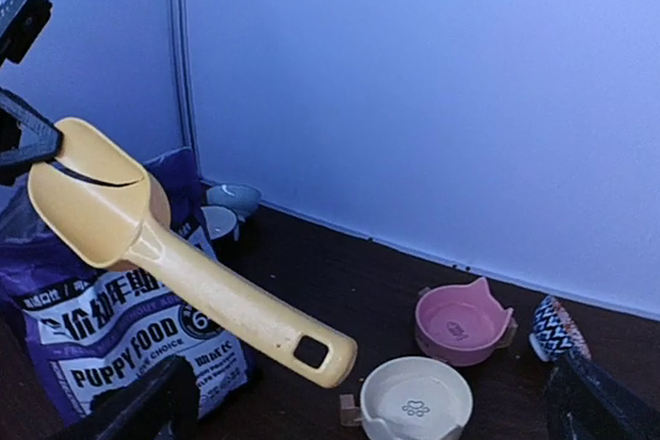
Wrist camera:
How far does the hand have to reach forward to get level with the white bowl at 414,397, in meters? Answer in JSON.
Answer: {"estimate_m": 0.229}
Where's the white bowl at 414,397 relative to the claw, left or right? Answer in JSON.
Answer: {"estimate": "right"}
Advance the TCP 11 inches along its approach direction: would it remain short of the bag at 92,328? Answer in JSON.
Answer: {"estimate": false}
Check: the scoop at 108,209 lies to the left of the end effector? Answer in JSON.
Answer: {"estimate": true}
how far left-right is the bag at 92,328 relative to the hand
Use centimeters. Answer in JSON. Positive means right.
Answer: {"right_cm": -23.0}
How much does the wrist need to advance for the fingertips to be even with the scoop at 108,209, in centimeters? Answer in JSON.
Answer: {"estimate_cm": 10.8}
